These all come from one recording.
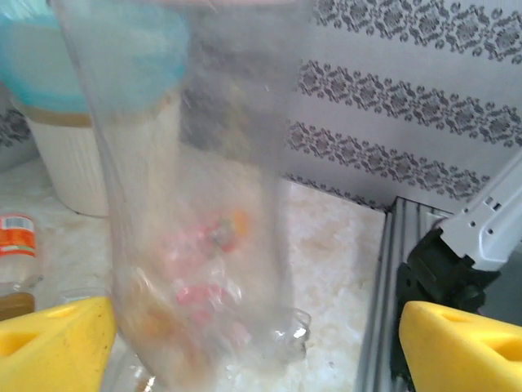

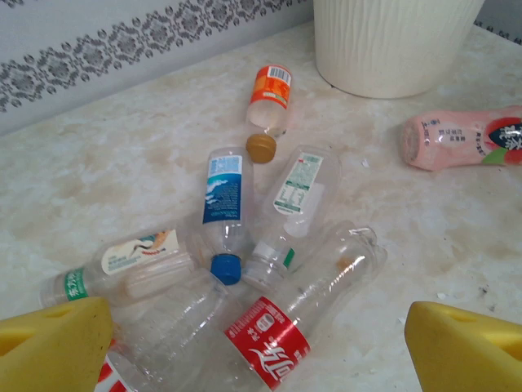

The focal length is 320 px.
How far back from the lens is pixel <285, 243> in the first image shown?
Pixel <285, 243> in the first image shown has a depth from the camera of 0.557 m.
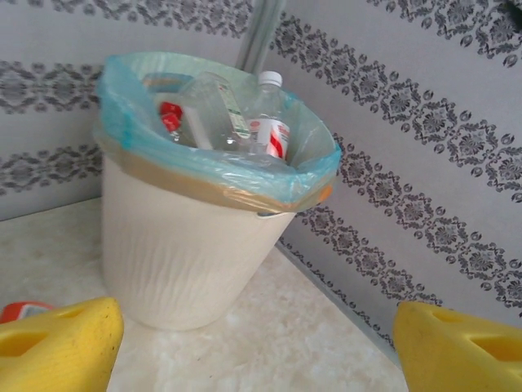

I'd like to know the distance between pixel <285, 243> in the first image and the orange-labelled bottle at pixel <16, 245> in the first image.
Pixel <285, 243> in the first image and the orange-labelled bottle at pixel <16, 245> in the first image are 0.391 m apart.
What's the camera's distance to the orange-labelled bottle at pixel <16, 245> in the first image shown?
The estimated depth of the orange-labelled bottle at pixel <16, 245> in the first image shown from the camera is 0.411 m.
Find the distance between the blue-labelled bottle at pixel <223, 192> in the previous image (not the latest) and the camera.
From the lens, the blue-labelled bottle at pixel <223, 192> in the previous image (not the latest) is about 0.347 m away.
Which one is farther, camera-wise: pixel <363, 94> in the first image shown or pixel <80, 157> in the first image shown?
Of pixel <363, 94> in the first image shown and pixel <80, 157> in the first image shown, the one with the larger depth is pixel <363, 94> in the first image shown.
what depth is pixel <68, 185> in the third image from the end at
The distance between the camera and pixel <68, 185> in the third image from the end comes out to 0.506 m.
